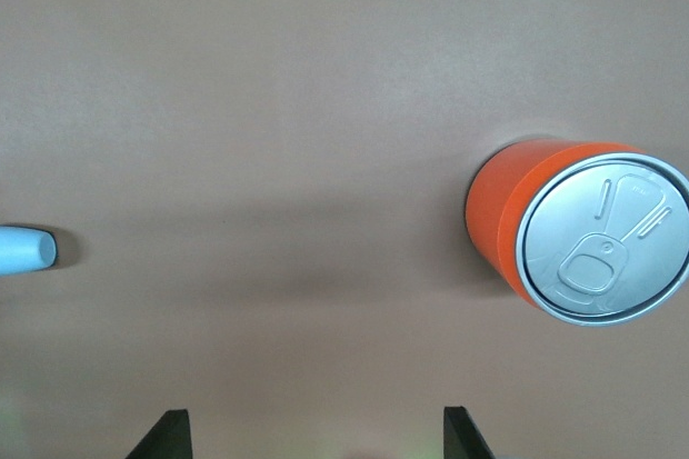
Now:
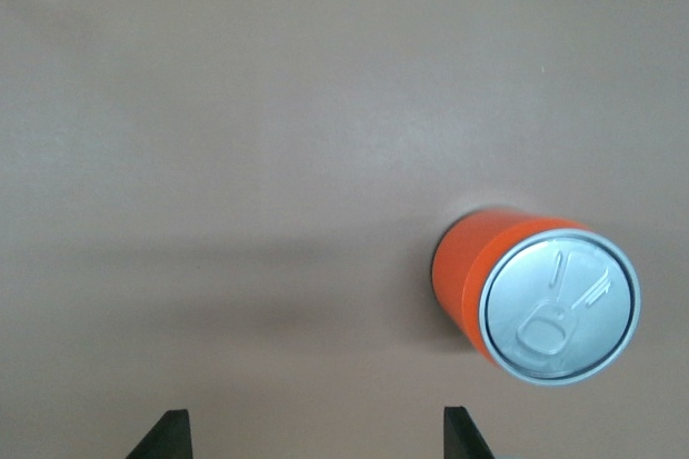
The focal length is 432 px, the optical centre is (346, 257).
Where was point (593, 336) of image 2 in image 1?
[647, 271]
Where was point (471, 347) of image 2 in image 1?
[510, 289]
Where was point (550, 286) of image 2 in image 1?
[597, 217]
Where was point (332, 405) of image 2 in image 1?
[368, 353]
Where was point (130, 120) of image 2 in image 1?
[141, 72]
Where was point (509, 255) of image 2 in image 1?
[549, 186]
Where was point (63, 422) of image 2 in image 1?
[114, 377]
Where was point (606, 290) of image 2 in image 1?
[662, 219]
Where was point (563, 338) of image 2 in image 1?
[612, 274]
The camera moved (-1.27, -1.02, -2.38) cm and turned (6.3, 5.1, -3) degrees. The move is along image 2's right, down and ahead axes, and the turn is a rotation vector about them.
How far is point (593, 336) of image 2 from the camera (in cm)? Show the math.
Match in image 1: (647, 271)
Lens distortion: small
With the camera's turn undone = (647, 271) rotated by (-6.3, -5.1, 3) degrees = (594, 331)
Shift in y = 331 - 336 = -5 px, too small to triangulate
Depth ≈ 44.5 cm
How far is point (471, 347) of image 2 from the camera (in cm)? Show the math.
Match in image 1: (510, 289)
Lens distortion: small
With the camera's turn undone = (510, 289) rotated by (-6.3, -5.1, 3) degrees = (466, 343)
Shift in x = 466 - 471 = -5 px, too small to triangulate
Depth ≈ 65.6 cm
